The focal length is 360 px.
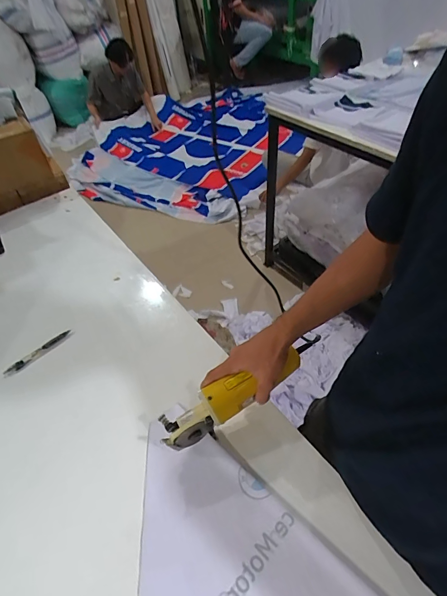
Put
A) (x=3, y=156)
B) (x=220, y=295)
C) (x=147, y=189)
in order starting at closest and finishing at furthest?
(x=3, y=156), (x=220, y=295), (x=147, y=189)

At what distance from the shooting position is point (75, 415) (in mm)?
629

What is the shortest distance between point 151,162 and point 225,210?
89.1 centimetres

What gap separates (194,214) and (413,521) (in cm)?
217.1

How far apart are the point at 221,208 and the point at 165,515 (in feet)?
6.312

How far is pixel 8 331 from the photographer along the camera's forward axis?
2.458ft

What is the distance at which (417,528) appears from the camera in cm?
38.2

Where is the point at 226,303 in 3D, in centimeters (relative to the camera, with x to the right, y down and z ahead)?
(1.7, 2.6, 181.0)

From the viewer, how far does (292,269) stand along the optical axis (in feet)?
5.786

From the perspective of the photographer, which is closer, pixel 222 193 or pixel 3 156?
pixel 3 156

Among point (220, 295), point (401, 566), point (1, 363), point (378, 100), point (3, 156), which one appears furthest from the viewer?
point (220, 295)

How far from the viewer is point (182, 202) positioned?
7.916ft

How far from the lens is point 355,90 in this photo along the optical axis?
1.357m

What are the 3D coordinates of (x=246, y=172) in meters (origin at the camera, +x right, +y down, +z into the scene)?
(0.164, -0.896, 2.567)

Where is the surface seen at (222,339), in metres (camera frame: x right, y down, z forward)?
(-0.004, 0.128, 1.119)

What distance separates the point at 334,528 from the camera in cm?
49.0

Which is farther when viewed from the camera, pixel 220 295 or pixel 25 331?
pixel 220 295

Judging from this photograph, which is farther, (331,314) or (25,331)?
(25,331)

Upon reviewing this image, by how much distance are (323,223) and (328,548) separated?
136.0 cm

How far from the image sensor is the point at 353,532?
0.485 meters

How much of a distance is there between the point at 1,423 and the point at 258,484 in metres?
0.449

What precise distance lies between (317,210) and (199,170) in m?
1.241

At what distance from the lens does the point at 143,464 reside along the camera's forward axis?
0.564 metres
